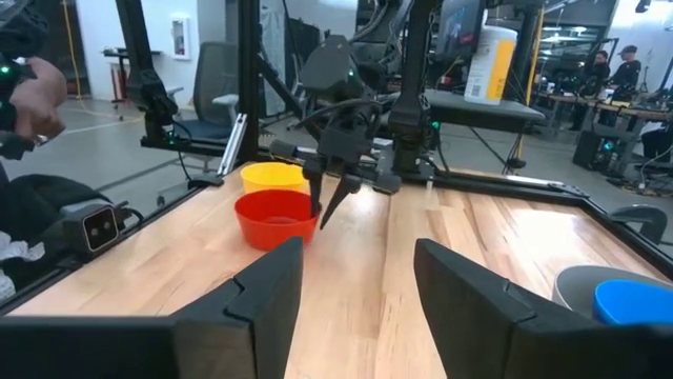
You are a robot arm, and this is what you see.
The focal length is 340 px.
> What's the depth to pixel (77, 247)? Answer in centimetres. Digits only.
38.6
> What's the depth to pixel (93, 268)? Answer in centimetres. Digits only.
38.7
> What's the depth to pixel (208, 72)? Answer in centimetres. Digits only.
263.1
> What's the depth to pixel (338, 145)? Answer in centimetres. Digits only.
42.7
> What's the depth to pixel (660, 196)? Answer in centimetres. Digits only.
337.3
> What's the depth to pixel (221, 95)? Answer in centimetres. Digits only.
262.9
